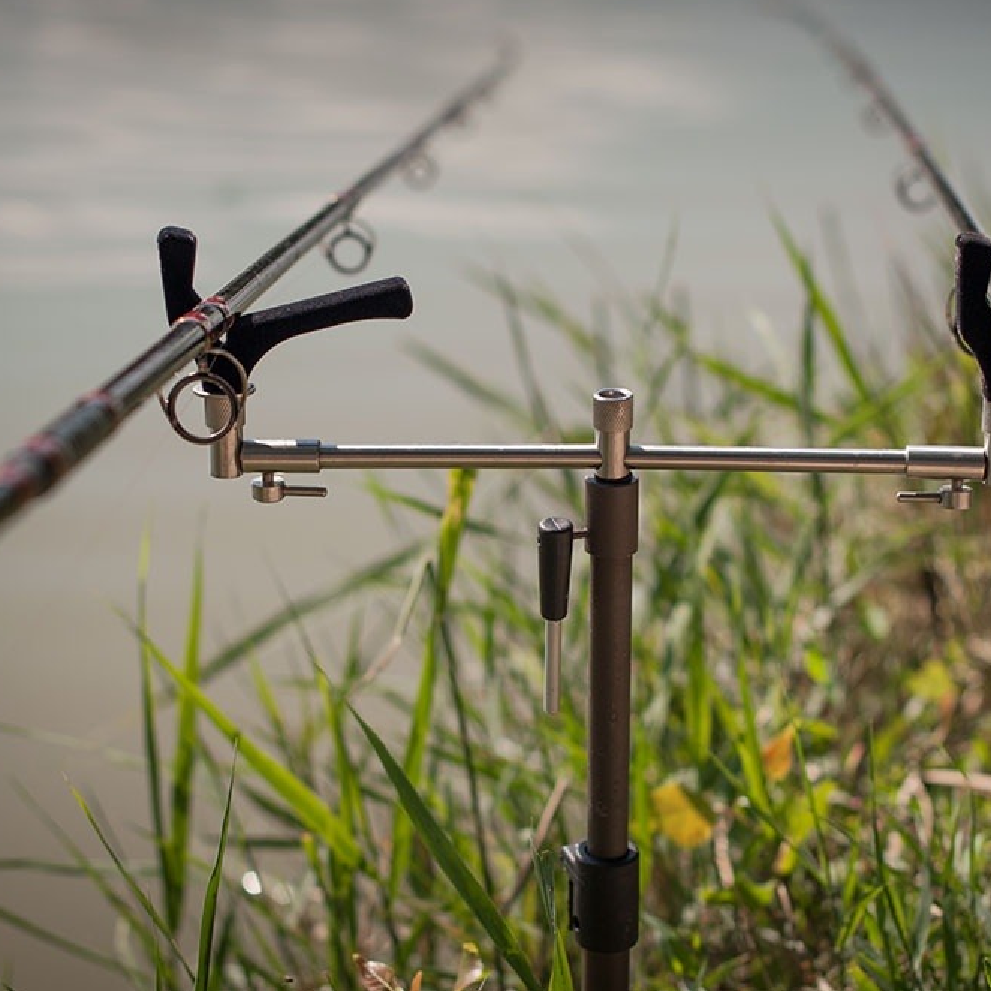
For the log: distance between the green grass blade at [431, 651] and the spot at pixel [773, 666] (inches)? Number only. 11.3
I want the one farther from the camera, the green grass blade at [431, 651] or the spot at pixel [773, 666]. spot at pixel [773, 666]
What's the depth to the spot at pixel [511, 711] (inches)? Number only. 45.4
